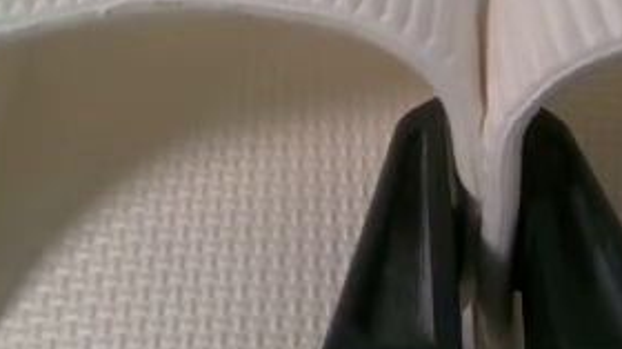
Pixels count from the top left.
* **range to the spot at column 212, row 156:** 258 mm.
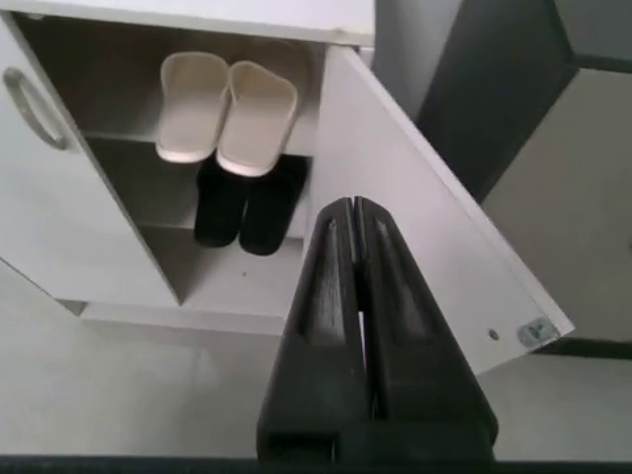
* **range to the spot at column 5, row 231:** 720 mm.
